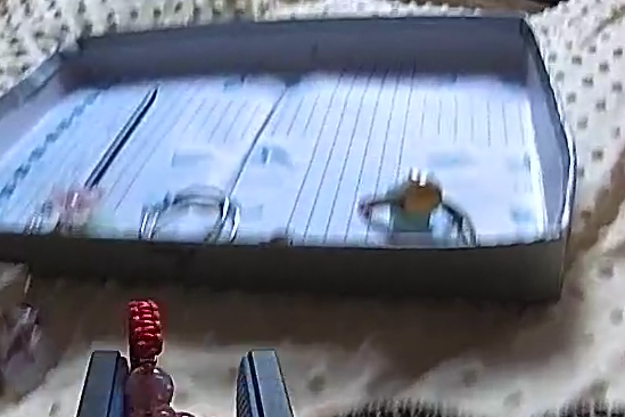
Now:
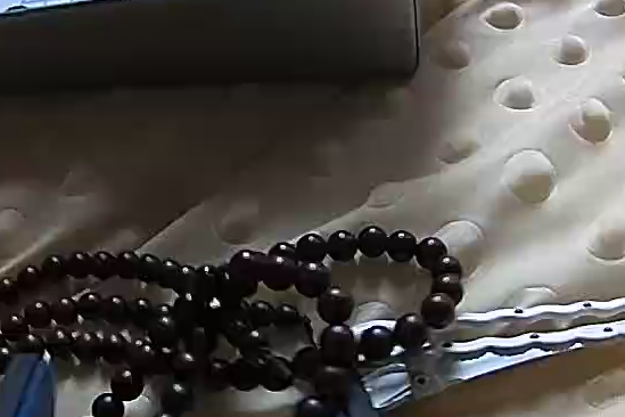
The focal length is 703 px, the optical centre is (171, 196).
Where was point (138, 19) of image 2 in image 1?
[412, 257]
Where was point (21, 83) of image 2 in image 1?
[315, 287]
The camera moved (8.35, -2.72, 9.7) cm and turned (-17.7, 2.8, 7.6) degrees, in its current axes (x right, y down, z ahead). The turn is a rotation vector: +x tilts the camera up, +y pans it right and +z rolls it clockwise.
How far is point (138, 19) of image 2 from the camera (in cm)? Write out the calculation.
In image 1: (412, 257)
Lens distortion: too large to triangulate
Estimated depth: about 15.6 cm
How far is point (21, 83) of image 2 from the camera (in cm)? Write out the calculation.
In image 1: (315, 287)
Lens distortion: small
Corrected for the turn = (315, 287) rotated by (17.7, -2.8, -7.6) degrees = (277, 51)
Parallax in x = 277 - 21 = 256 px
Pixels from centre = 277 - 171 = 106 px
Depth = (focal length * move right - pixels from centre * move ahead) / parallax = (703 * 8.35 - 106 * 9.7) / 256 = (5870.05 - 1028.2) / 256 = 4841.85 / 256 = 18.9 cm
